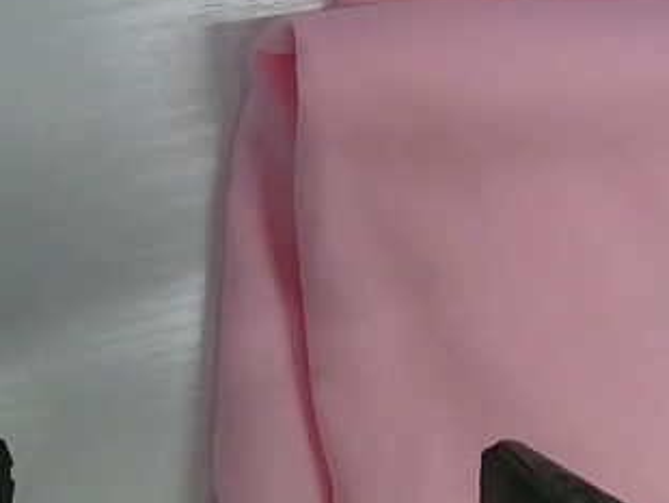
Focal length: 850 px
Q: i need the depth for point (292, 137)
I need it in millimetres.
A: 177 millimetres
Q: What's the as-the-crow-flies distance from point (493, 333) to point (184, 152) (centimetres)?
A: 8.2 centimetres
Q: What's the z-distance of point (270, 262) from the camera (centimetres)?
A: 18.8 centimetres
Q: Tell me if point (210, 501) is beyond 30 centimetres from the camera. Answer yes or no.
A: No
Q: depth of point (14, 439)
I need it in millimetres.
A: 181 millimetres
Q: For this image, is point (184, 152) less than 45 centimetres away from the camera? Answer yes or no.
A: Yes
